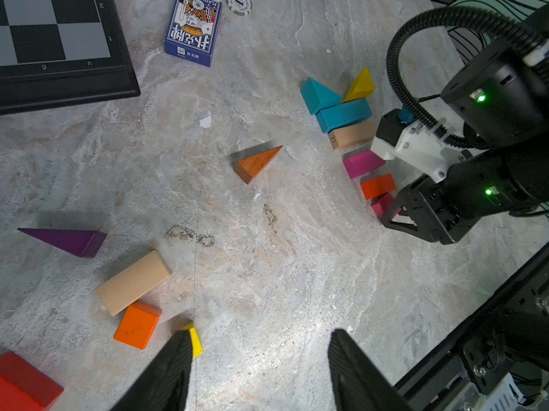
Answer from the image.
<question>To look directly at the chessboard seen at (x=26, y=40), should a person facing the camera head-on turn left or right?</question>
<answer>Right.</answer>
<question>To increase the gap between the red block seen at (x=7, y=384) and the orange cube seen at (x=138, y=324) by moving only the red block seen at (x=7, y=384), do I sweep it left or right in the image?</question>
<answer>Left.</answer>
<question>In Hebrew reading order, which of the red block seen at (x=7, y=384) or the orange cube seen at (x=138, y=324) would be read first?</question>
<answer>The orange cube.</answer>
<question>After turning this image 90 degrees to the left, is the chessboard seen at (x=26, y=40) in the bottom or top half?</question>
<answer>Bottom.</answer>
